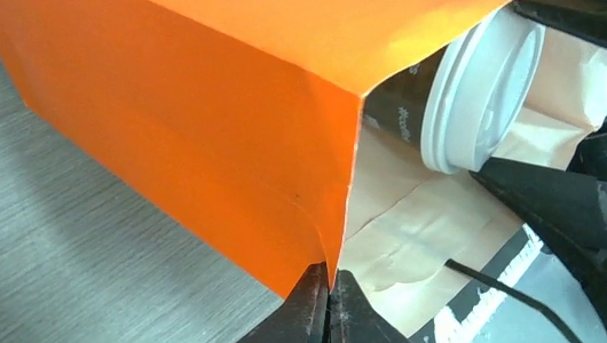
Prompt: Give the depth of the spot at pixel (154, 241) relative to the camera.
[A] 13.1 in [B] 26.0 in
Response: [A]

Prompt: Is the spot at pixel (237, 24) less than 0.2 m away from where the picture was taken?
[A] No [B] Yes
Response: [B]

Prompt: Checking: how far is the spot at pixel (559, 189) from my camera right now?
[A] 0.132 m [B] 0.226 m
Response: [B]

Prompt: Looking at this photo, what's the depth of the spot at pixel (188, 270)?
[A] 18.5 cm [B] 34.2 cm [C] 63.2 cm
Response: [B]

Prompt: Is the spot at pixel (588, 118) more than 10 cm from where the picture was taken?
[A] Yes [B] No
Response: [A]

